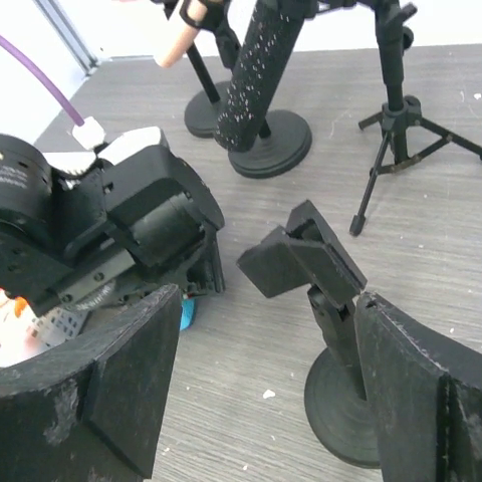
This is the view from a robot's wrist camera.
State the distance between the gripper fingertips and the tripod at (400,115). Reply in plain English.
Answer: 32.2 cm.
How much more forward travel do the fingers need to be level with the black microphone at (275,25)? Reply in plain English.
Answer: Still 24.2 cm.
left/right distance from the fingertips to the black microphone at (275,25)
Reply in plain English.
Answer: My estimate is 0.4 cm right.
